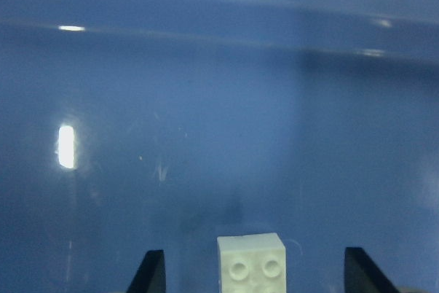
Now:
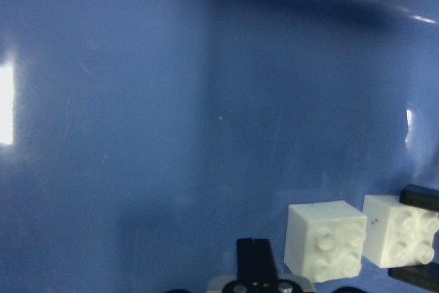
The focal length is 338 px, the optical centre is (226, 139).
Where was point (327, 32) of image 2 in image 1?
[235, 79]
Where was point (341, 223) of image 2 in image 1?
[254, 253]
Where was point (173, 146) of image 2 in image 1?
[102, 184]
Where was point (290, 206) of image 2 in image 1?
[218, 238]
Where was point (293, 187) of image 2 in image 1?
[219, 220]
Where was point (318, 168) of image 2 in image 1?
[243, 201]
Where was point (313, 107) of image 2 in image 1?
[230, 145]
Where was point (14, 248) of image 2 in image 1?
out of view
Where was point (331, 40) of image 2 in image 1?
[240, 86]
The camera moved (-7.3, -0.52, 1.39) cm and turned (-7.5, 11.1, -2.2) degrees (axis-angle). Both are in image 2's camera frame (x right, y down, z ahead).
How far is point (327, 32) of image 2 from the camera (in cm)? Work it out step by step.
In image 1: (235, 79)
Lens distortion: small
With the camera's turn undone = (235, 79) rotated by (7.5, -11.1, 2.2) degrees = (171, 30)
Shift in x = 171 − 327 = -156 px
Pixels from centre = 171 − 226 = -55 px
Depth = (focal length × move right − pixels from centre × move ahead) ÷ shift = (338 × (-7.3) − (-55) × 1.39) ÷ (-156) = (-2467.4 − (-76.45)) ÷ (-156) = -2390.95 ÷ (-156) = 15.3 cm
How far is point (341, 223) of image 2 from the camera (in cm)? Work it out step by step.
In image 1: (254, 253)
Lens distortion: small
With the camera's turn undone = (254, 253) rotated by (7.5, -11.1, 2.2) degrees = (185, 205)
Shift in x = 185 − 341 = -156 px
Pixels from centre = 185 − 226 = -41 px
Depth = (focal length × move right − pixels from centre × move ahead) ÷ shift = (338 × (-7.3) − (-41) × 1.39) ÷ (-156) = (-2467.4 − (-56.99)) ÷ (-156) = -2410.41 ÷ (-156) = 15.5 cm
